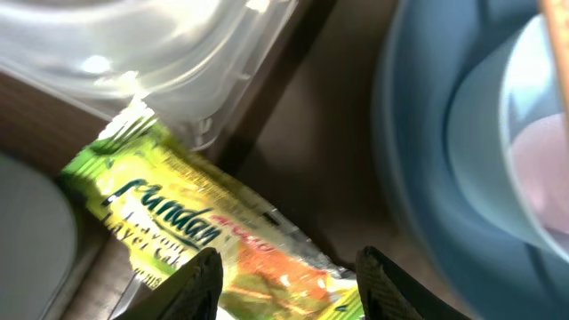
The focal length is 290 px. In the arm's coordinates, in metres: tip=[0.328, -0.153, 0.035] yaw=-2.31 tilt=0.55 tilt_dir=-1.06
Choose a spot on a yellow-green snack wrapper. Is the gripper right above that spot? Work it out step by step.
Yellow-green snack wrapper: pixel (174, 208)
Where the gripper would land: (275, 249)
Offset right in the image ~ -0.037 m
Offset up in the image ~ 0.018 m
Image right, in the arm's axes = (cos(yaw), sin(yaw)) = (cos(-2.31), sin(-2.31)) = (-0.674, -0.739)
Image up, in the arm's axes = (-sin(yaw), cos(yaw)) = (0.739, -0.674)
Move = offset right * image right + offset up * image up = -0.037 * (-0.674, -0.739) + 0.018 * (0.739, -0.674) = (0.038, 0.015) m
Goal = tip + move = (0.328, -0.153) + (0.038, 0.015) = (0.366, -0.138) m
Distance to move = sqrt(0.038**2 + 0.015**2) = 0.041 m
Lined up (within 0.02 m)? 0.041 >= 0.02, so no
